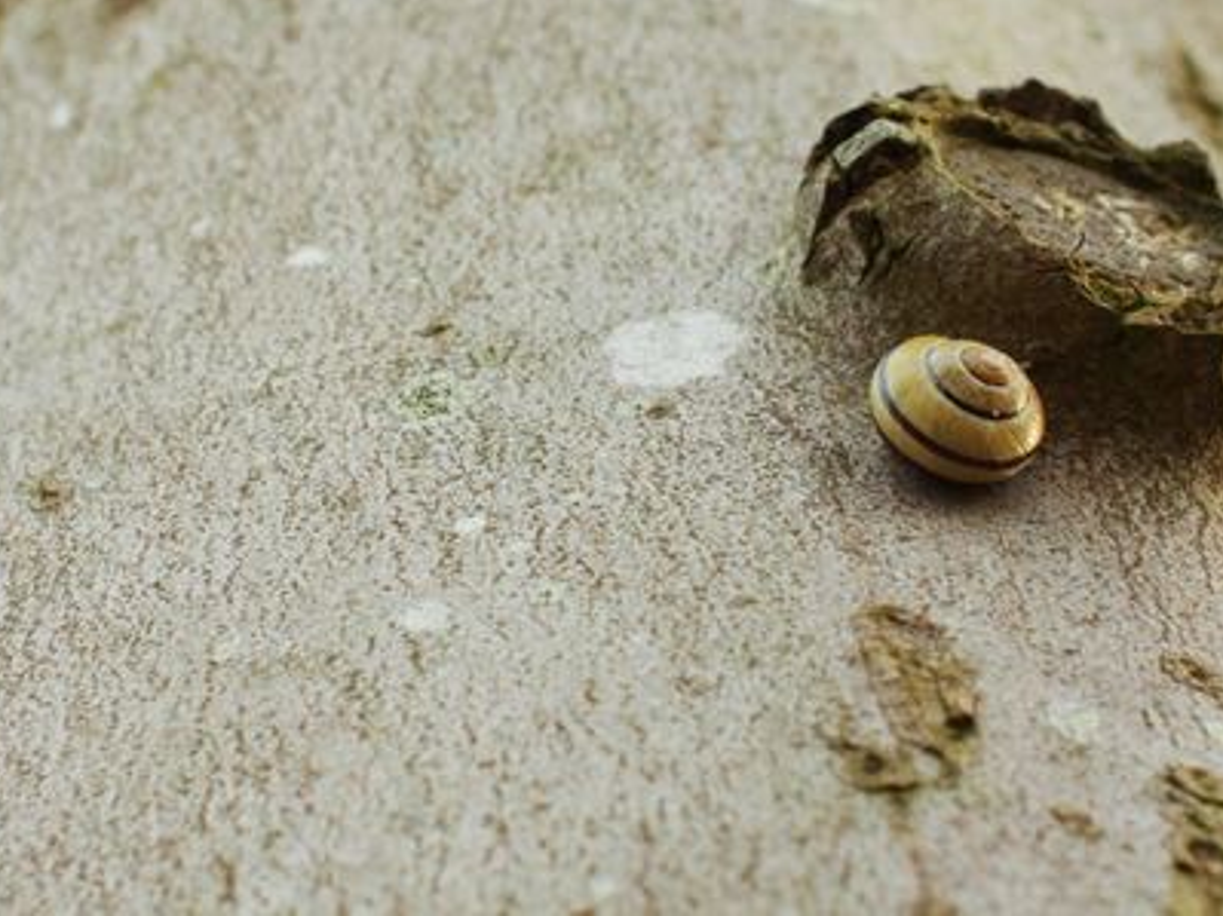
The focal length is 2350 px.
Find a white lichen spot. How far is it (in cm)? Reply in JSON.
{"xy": [672, 347], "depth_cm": 26.6}
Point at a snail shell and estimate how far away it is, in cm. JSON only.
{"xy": [957, 408], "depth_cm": 24.3}
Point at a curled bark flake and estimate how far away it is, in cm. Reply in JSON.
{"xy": [1071, 228], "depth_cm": 26.6}
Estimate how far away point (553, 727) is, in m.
0.23
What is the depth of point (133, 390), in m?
0.28
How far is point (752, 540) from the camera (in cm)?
24.5
